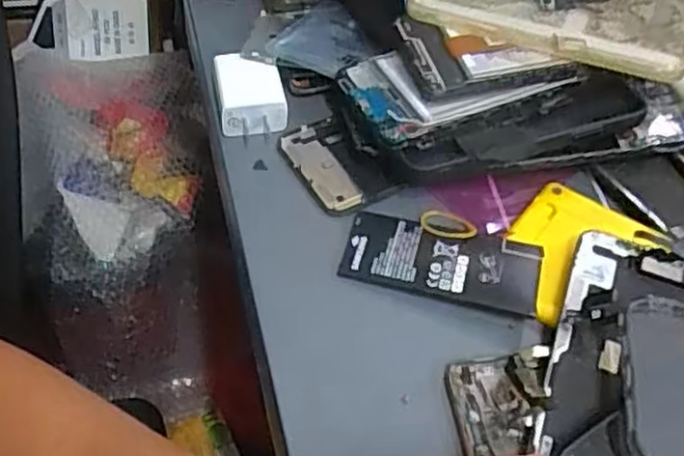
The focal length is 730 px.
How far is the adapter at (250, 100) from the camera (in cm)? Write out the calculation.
Edge pixels: (237, 53), (237, 137)
Actual size ≈ 5.3 cm
Size in the image = 137 - 53 = 84 px
Distance = focal length × actual size / size in the image = 730 × 5.3 / 84 = 46.1 cm
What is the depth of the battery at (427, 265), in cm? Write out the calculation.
Edge pixels: (347, 240), (537, 284)
Actual size ≈ 10.2 cm
Size in the image = √((537 - 347)² + (284 - 240)²) = 195 px
Distance = focal length × actual size / size in the image = 730 × 10.2 / 195 = 38.2 cm
